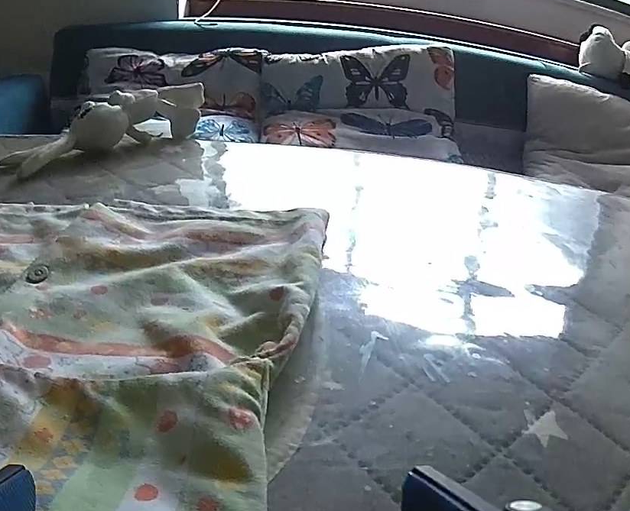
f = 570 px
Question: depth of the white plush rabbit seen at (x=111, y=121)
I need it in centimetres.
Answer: 51.6 cm.

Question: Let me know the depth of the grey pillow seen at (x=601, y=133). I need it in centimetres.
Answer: 162.6 cm.

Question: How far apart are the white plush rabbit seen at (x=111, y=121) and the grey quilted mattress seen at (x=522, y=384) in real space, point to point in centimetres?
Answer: 43.5 cm.

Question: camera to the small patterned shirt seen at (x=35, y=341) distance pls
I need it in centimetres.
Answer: 25.0 cm.

